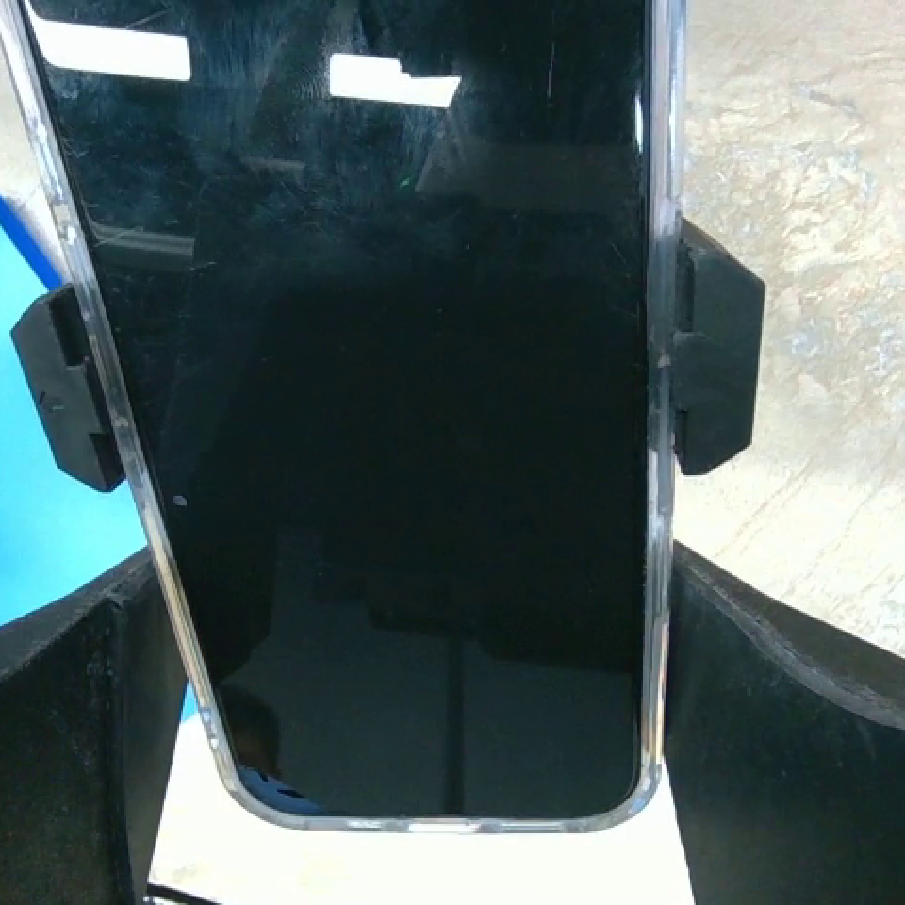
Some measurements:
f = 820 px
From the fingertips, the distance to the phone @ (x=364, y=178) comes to 76 mm.
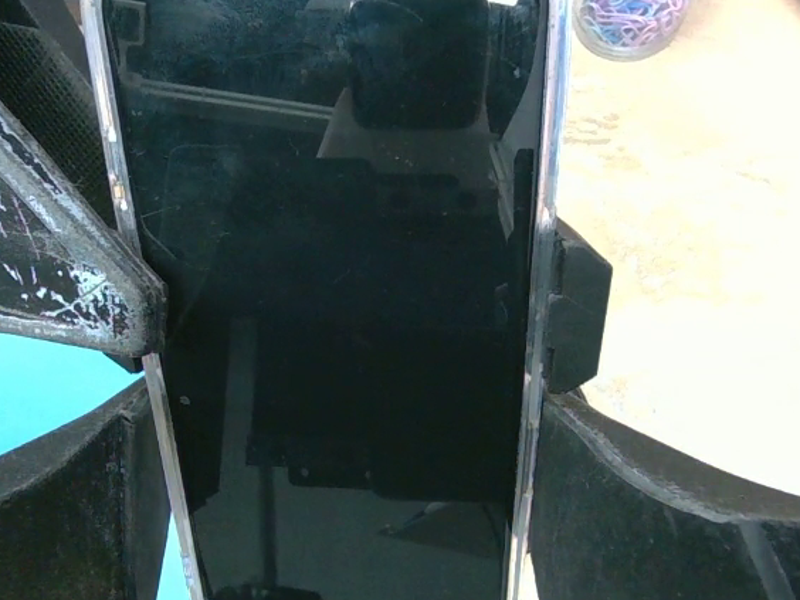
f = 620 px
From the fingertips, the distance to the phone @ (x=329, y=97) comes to 76 mm.
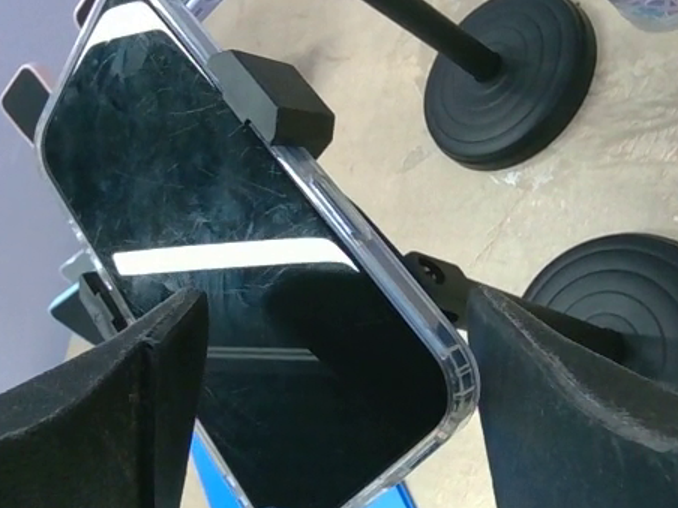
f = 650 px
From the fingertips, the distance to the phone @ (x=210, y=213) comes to 38 mm.
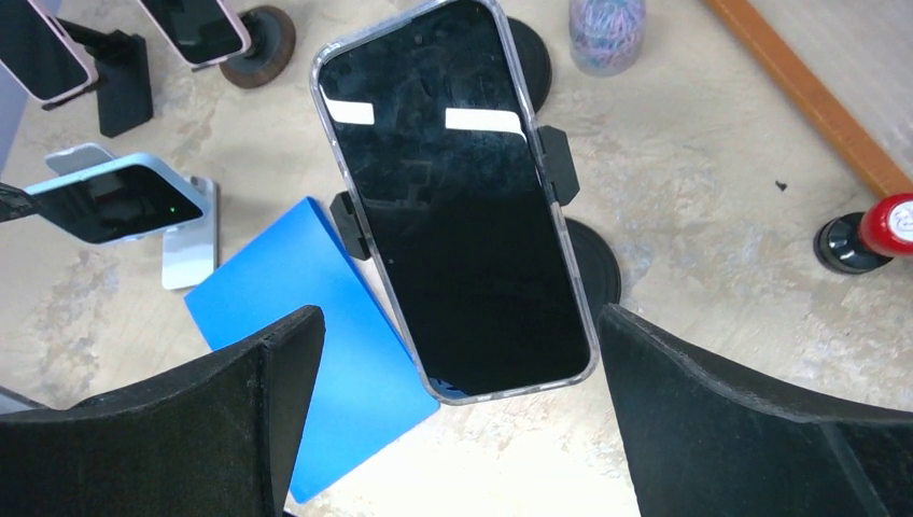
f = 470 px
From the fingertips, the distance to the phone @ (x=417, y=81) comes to 83 mm.
